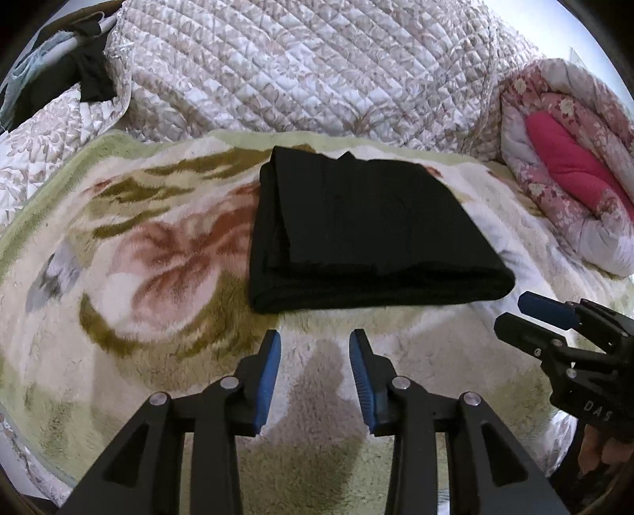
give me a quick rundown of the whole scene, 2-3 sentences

A folded black cloth item lies on a fuzzy floral blanket, with a shiny quilted cover behind it. A pink floral bundle sits at the right and some dark and grayish fabric is piled at the top left. Black gripper jaws with blue tips reach in from the bottom, and another similar gripper comes in from the right with a hand near it.

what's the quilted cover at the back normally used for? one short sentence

It's normally used to cover a bed.

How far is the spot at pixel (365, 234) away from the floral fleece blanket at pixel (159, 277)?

6.5 inches

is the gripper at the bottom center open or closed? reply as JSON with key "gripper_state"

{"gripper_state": "open"}

